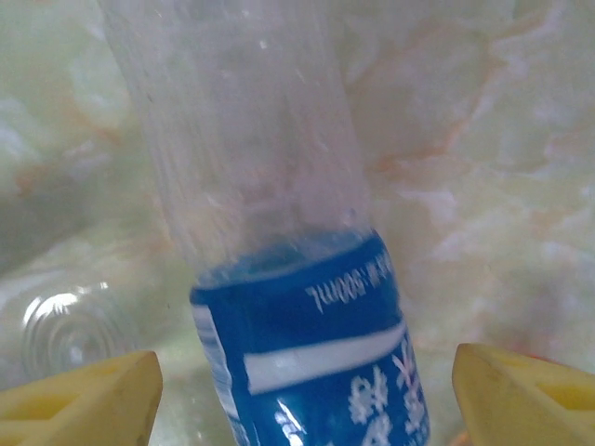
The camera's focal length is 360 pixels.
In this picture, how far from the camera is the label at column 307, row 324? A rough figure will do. 9 cm
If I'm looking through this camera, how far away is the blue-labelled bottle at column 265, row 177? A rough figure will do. 15 cm
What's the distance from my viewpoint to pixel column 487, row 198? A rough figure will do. 15 cm
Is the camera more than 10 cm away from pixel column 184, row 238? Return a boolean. true
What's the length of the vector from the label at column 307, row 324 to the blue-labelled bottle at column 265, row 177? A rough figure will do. 7 cm
